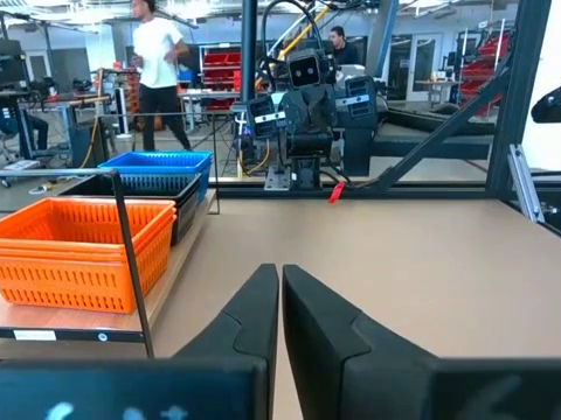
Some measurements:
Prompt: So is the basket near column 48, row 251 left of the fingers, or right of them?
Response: Left

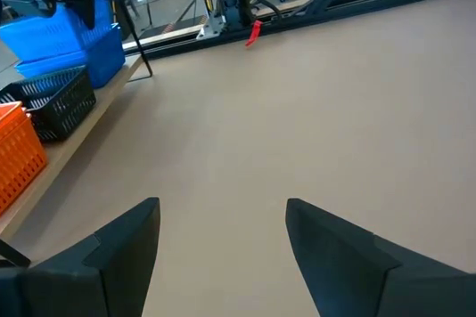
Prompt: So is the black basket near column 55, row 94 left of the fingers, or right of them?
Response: Left

